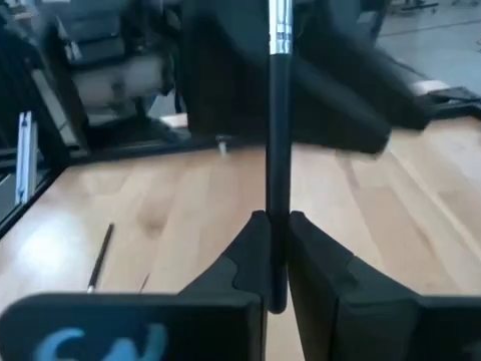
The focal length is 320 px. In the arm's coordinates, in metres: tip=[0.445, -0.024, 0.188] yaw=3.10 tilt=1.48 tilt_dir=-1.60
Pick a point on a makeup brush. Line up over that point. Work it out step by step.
Makeup brush: pixel (278, 120)
Where the gripper would land: (277, 232)
Gap right in the picture: about 0.004 m
Gap up in the picture: about 0.012 m
Picture right, in the arm's axes = (cos(yaw), sin(yaw)) = (cos(3.10), sin(3.10)) = (-0.999, 0.042)
Picture up, in the arm's axes = (-sin(yaw), cos(yaw)) = (-0.042, -0.999)
Move = gap right * picture right + gap up * picture up = 0.004 * (-0.999, 0.042) + 0.012 * (-0.042, -0.999) = (-0.005, -0.012) m
Goal = tip + move = (0.445, -0.024) + (-0.005, -0.012) = (0.440, -0.036) m
Distance to move = sqrt((-0.005)^2 + (-0.012)^2) = 0.013 m
Lined up already (within 0.02 m)? 0.013 < 0.02, so yes
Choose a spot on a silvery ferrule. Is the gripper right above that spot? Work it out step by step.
Silvery ferrule: pixel (278, 35)
Where the gripper would land: (277, 232)
Gap right in the picture: about 0.007 m
Gap up in the picture: about 0.022 m
Picture right, in the arm's axes = (cos(yaw), sin(yaw)) = (cos(3.10), sin(3.10)) = (-0.999, 0.042)
Picture up, in the arm's axes = (-sin(yaw), cos(yaw)) = (-0.042, -0.999)
Move = gap right * picture right + gap up * picture up = 0.007 * (-0.999, 0.042) + 0.022 * (-0.042, -0.999) = (-0.008, -0.022) m
Goal = tip + move = (0.445, -0.024) + (-0.008, -0.022) = (0.437, -0.046) m
Distance to move = sqrt((-0.008)^2 + (-0.022)^2) = 0.023 m
Lined up (within 0.02 m)? 0.023 >= 0.02, so no
